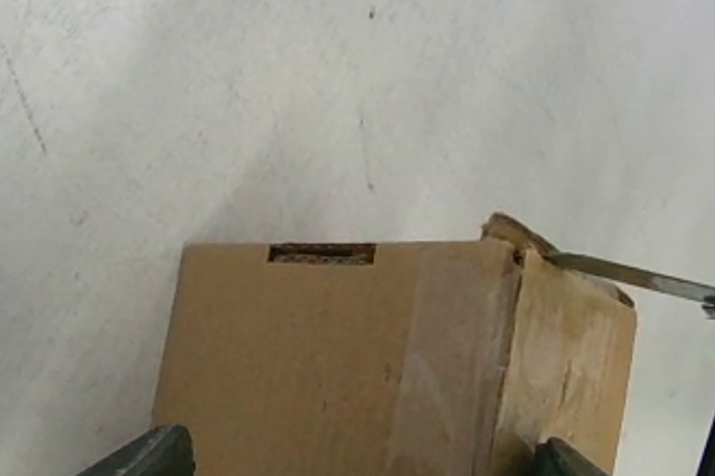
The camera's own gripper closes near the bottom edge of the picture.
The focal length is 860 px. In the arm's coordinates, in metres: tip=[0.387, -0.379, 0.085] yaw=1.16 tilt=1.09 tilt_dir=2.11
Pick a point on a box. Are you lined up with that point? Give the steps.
Box: at (368, 394)
Going straight down, the gripper lands at: (355, 453)
Error right in the picture ~ 0.002 m
Error up in the picture ~ 0.010 m
Picture right, in the arm's axes = (cos(yaw), sin(yaw)) = (cos(1.16), sin(1.16)) = (0.399, 0.917)
Picture up, in the arm's axes = (-sin(yaw), cos(yaw)) = (-0.917, 0.399)
Move = error right * picture right + error up * picture up = 0.002 * (0.399, 0.917) + 0.010 * (-0.917, 0.399) = (-0.008, 0.006) m
New position = tip + move = (0.387, -0.379) + (-0.008, 0.006) = (0.379, -0.373) m
Length of the move = sqrt((-0.008)**2 + 0.006**2) = 0.010 m
Lined up (within 0.02 m)? 0.010 < 0.02, so yes
